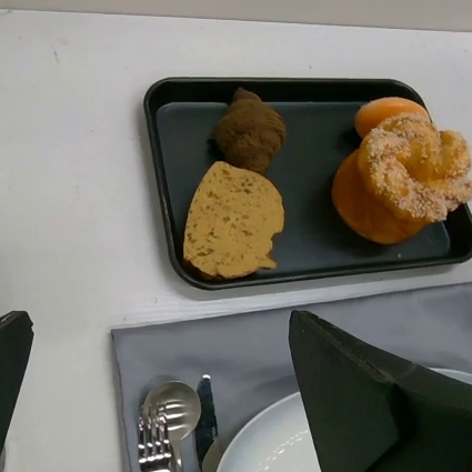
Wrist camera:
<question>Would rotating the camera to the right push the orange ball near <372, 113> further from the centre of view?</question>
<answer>No</answer>
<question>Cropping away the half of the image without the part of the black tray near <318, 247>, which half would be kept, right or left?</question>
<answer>Right</answer>
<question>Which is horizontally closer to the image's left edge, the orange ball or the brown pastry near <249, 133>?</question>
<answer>The brown pastry</answer>
